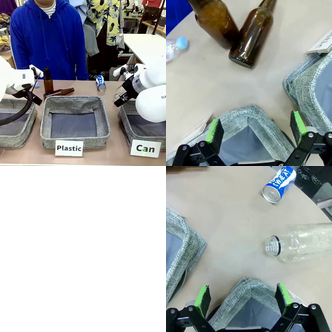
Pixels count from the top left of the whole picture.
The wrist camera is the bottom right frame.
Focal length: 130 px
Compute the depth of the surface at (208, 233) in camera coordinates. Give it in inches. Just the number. 10.4
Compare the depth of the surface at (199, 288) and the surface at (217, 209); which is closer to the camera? surface at (199, 288)
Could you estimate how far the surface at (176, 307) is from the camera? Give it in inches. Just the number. 8.7
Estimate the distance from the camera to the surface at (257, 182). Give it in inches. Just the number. 12.4
